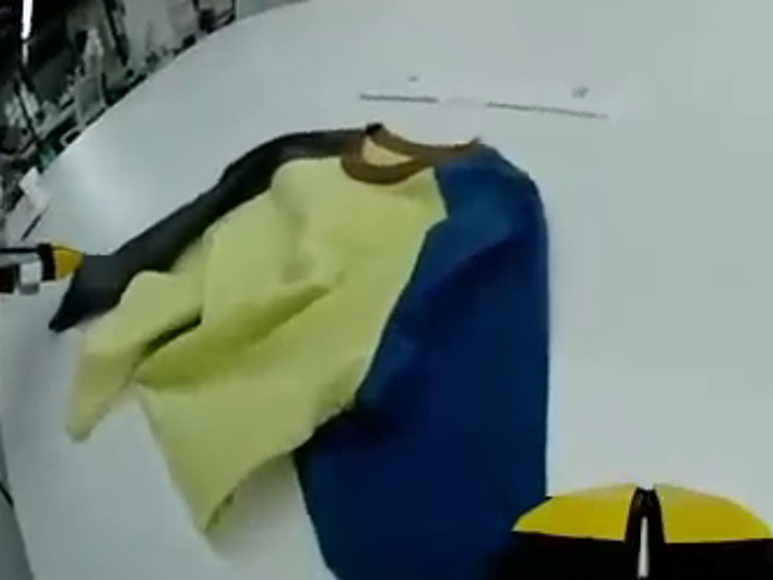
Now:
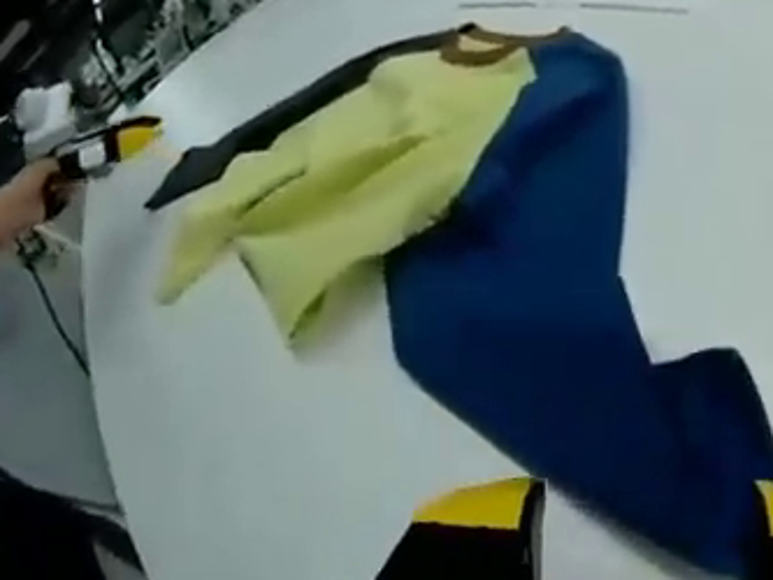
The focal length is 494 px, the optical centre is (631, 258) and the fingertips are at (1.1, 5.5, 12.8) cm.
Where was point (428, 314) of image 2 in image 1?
[348, 517]
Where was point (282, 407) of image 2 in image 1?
out of view
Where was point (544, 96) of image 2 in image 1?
[454, 240]
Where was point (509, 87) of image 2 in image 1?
[415, 222]
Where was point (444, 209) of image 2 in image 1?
[350, 401]
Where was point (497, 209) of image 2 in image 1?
[411, 394]
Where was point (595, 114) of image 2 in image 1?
[511, 257]
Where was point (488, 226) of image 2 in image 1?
[401, 409]
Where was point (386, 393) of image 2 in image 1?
out of view
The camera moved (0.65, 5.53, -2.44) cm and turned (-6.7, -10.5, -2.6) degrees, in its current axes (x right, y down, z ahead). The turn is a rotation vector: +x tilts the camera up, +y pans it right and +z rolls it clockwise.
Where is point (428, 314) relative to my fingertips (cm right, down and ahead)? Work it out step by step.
Match in image 1: (348, 517)
Lens distortion: too large to triangulate
Depth ≈ 21.0 cm
Right of the camera ≈ -9.3 cm
Down from the camera ≈ 2.5 cm
Offset = (right, down, depth) − fingertips = (-9.3, 2.5, 21.0) − (1.1, 5.5, 12.8) = (-10.4, -3.0, 8.2) cm
Between the fingers? no
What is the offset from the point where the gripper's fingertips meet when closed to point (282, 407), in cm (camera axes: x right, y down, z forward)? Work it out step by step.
Match in image 1: out of view, so can't triangulate
Depth ≈ 19.4 cm
Right of the camera ≈ -17.6 cm
Down from the camera ≈ 7.5 cm
Offset = (right, down, depth) − fingertips = (-17.6, 7.5, 19.4) − (1.1, 5.5, 12.8) = (-18.7, 2.0, 6.6) cm
Between the fingers? no
